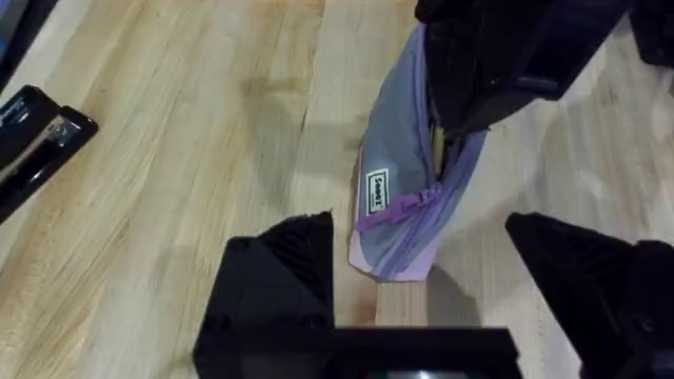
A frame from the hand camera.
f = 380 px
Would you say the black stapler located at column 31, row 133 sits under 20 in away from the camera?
yes
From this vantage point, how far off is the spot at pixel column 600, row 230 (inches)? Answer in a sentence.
The camera is 14.2 in from the spot at pixel column 600, row 230.
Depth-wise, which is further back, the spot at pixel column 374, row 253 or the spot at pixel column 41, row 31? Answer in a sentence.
The spot at pixel column 41, row 31 is deeper.
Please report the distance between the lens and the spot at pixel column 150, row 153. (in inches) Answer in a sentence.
The spot at pixel column 150, row 153 sits about 14.9 in away.
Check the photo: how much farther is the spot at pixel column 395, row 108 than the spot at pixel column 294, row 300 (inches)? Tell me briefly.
By about 8.0 in.
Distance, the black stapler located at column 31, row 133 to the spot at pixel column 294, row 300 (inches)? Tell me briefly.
approx 13.5 in
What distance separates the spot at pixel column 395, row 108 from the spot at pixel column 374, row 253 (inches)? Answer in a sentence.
That's roughly 4.7 in.
